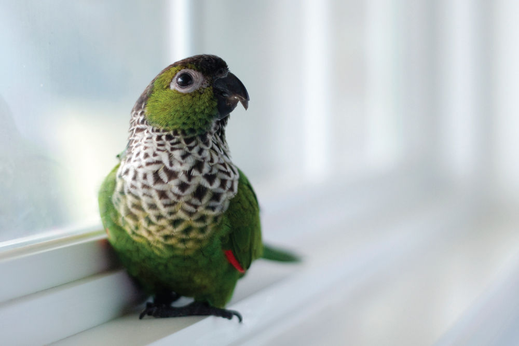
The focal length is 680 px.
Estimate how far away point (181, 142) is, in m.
0.37
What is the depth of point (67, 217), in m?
0.41
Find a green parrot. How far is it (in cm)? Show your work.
Position in the image: (183, 193)
Edges: (181, 60), (188, 314)
Span in the image = √((188 - 181)² + (314 - 60)²) = 254 px
Real span ≈ 14.0 cm
Depth = focal length × real span / span in the image = 680 × 14.0 / 254 = 37.5 cm
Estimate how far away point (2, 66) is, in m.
0.36
